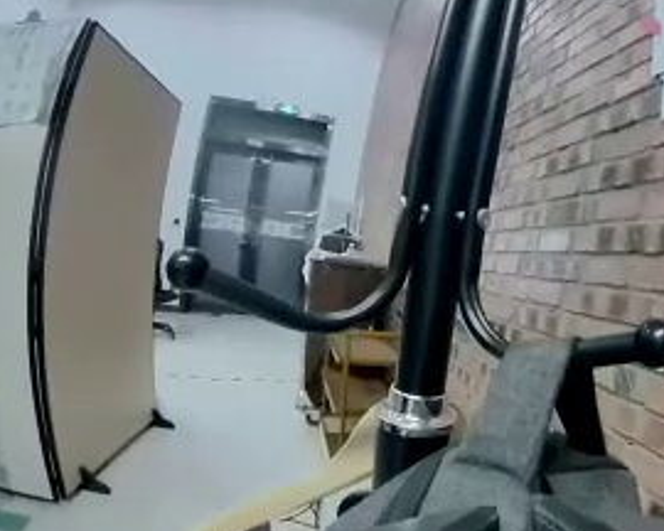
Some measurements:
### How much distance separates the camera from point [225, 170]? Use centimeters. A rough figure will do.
About 464 cm.

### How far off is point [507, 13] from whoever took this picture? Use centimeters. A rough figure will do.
Close to 20 cm.

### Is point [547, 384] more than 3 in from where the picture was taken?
Yes

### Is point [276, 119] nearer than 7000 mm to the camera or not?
Yes

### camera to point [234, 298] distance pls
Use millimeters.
The camera is 197 mm from point [234, 298].

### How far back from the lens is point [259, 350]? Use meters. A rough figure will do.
3.42 m, roughly.

